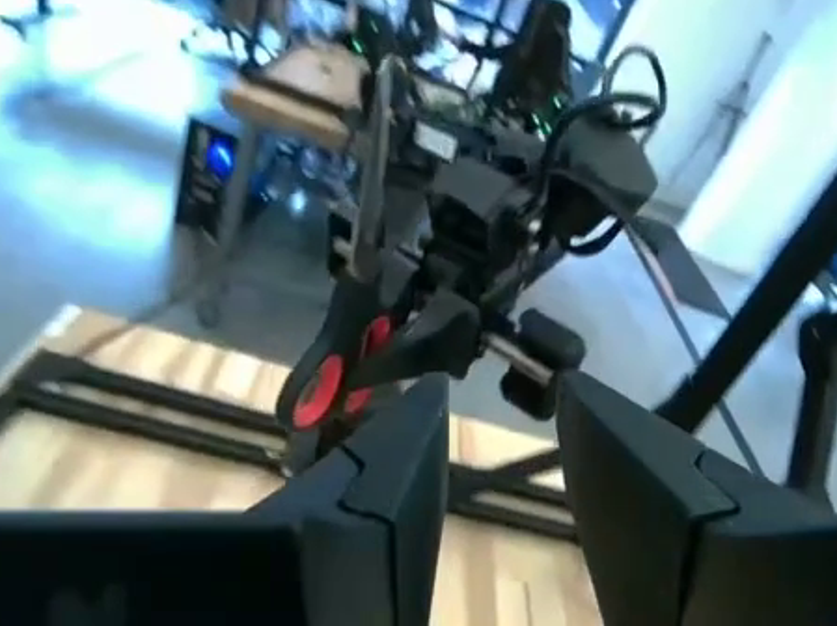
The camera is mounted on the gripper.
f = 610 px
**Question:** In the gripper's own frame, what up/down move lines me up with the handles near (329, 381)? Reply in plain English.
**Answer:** In the tool frame, the vertical correction needed to align with the handles near (329, 381) is 0.099 m down.

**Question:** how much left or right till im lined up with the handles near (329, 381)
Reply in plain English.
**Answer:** The horizontal offset in the image from the tool tip to the handles near (329, 381) is 0.078 m to the left.

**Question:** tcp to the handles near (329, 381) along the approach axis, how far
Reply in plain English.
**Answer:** For the fingertips to be even with the handles near (329, 381), the arm must advance 0.194 m.

